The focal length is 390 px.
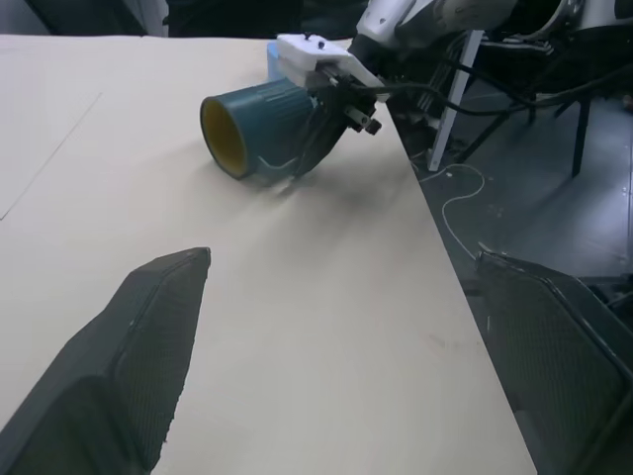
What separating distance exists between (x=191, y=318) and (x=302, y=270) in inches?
9.61

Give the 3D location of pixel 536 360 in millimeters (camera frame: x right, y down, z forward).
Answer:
(42, 23, 74)

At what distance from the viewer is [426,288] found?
322mm

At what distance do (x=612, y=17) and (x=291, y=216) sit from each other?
31.3 cm

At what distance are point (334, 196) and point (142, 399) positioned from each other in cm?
35.2

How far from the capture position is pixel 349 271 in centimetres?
33.1

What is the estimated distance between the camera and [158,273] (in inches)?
3.00

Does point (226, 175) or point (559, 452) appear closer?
point (559, 452)

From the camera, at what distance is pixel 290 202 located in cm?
39.7

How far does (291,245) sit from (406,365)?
0.469 ft

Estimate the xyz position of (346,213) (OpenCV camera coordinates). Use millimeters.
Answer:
(30, -26, 386)

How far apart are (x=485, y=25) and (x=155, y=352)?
0.359m

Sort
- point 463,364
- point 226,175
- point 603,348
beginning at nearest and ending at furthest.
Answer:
1. point 603,348
2. point 463,364
3. point 226,175

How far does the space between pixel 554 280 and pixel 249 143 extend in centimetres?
31.6

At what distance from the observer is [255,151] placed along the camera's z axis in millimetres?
363

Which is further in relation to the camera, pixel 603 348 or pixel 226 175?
pixel 226 175

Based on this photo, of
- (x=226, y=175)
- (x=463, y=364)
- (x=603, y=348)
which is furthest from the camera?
(x=226, y=175)

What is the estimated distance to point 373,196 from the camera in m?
0.408

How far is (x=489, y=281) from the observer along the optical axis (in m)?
0.095

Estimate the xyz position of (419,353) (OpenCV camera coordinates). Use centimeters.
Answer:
(7.4, 8.2, 27.8)

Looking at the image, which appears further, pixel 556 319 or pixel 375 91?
pixel 375 91

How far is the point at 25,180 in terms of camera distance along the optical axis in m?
0.412

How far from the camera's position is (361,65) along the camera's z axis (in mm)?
327
